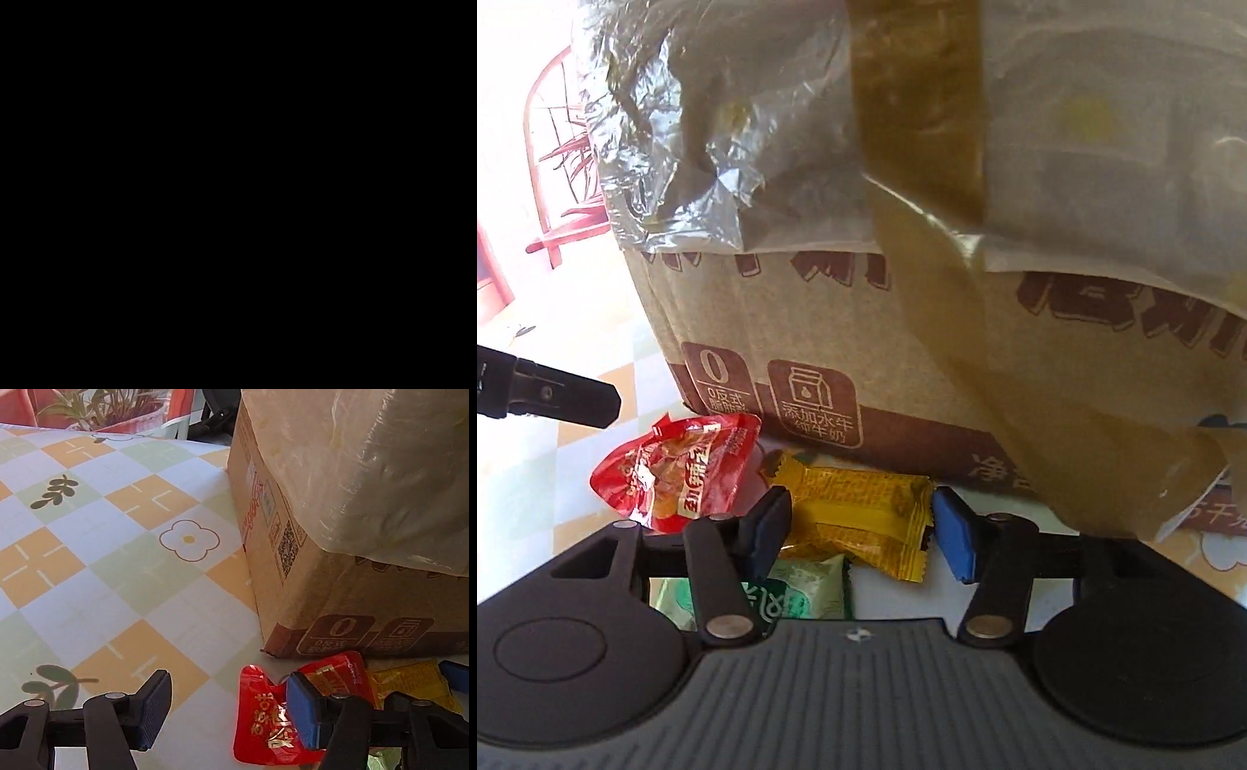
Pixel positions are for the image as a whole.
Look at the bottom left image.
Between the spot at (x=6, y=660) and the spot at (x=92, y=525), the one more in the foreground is the spot at (x=6, y=660).
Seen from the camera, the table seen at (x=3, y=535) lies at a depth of 23 centimeters.
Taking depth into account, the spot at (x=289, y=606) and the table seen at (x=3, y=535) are 21 centimeters apart.
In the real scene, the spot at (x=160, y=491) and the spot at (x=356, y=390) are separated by 21 centimeters, point to point.
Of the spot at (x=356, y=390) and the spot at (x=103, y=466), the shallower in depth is the spot at (x=356, y=390).
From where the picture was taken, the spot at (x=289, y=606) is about 18 centimeters away.
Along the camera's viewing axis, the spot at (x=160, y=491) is 30 centimeters out.
